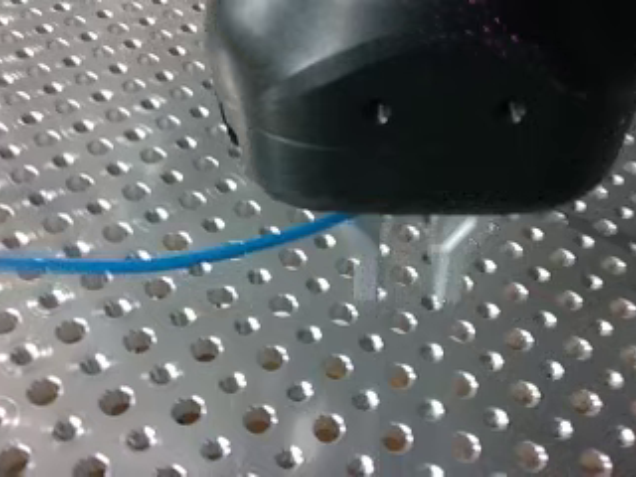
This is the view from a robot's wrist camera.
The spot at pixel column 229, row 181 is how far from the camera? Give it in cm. Around 23 cm
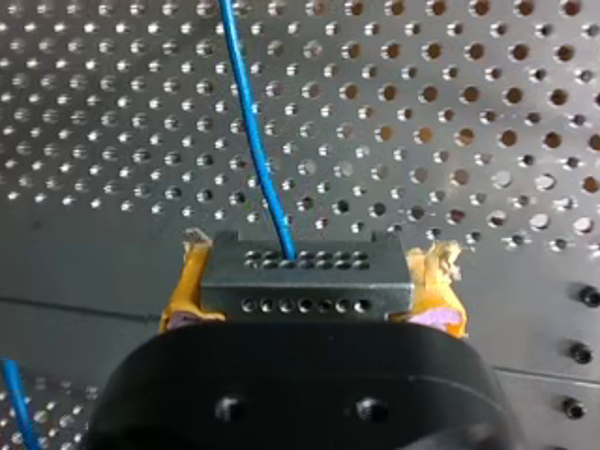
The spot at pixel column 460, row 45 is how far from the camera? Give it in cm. Around 27 cm
